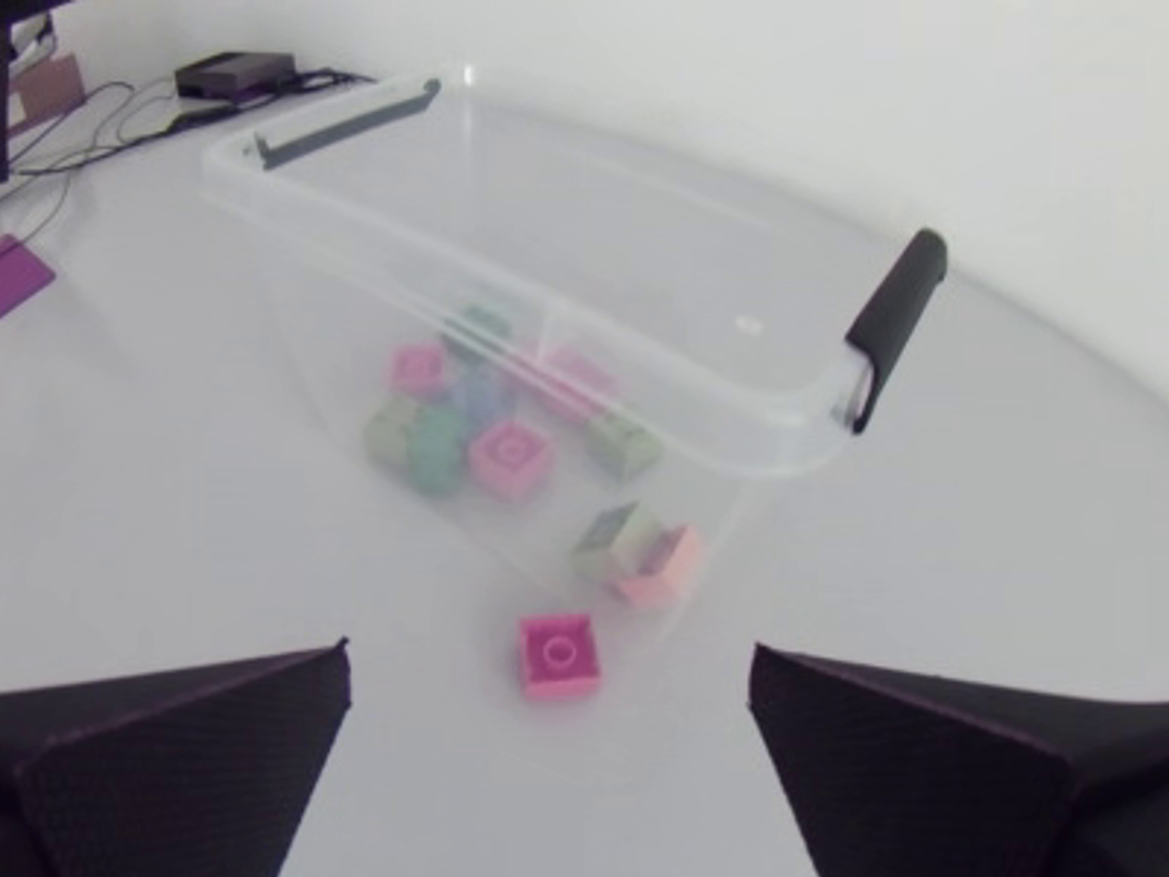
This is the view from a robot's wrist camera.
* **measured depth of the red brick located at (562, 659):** 27.9 centimeters.
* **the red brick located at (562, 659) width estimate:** 3.3 centimeters.
